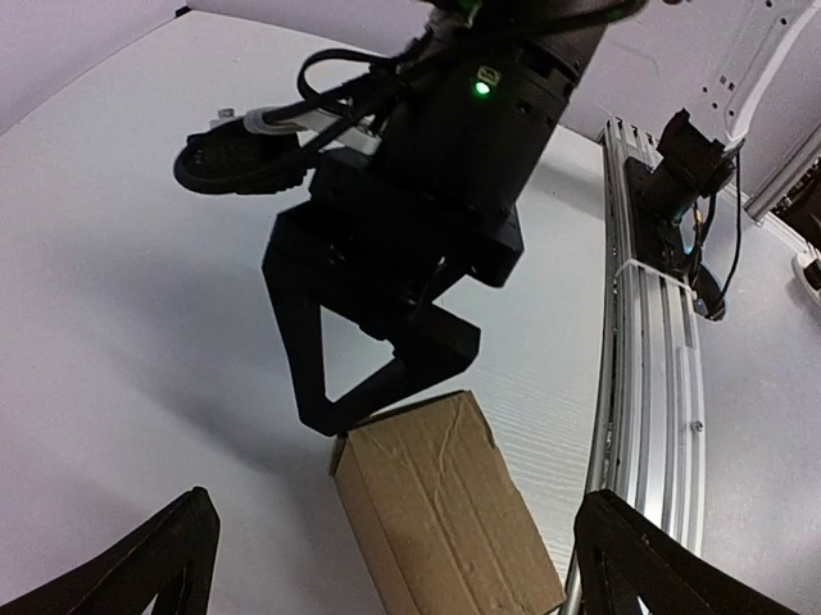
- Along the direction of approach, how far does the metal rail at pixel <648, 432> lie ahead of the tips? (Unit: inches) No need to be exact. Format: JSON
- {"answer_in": 7}
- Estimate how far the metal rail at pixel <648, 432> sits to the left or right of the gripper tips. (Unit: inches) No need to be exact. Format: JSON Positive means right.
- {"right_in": 8}
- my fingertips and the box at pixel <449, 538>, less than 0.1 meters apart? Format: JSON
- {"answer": true}
